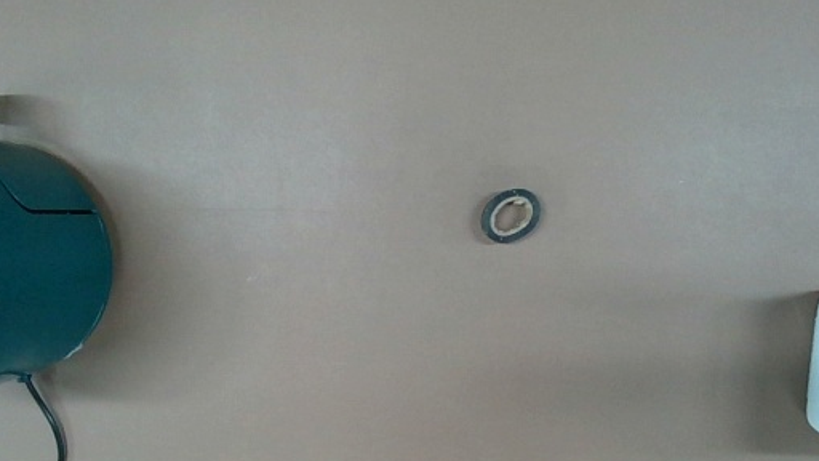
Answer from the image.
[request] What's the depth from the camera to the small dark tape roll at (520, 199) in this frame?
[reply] 59.7 centimeters.
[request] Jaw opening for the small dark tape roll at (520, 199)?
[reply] 5.6 centimeters.
